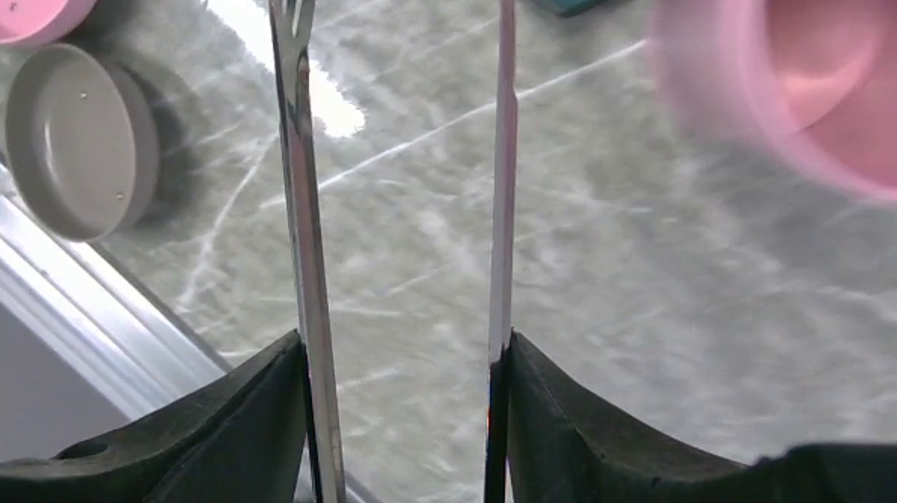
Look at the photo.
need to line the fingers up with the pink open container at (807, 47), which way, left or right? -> right
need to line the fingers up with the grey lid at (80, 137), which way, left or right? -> left
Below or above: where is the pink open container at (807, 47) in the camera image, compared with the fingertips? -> above
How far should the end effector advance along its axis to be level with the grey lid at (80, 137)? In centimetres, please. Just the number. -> 21.3
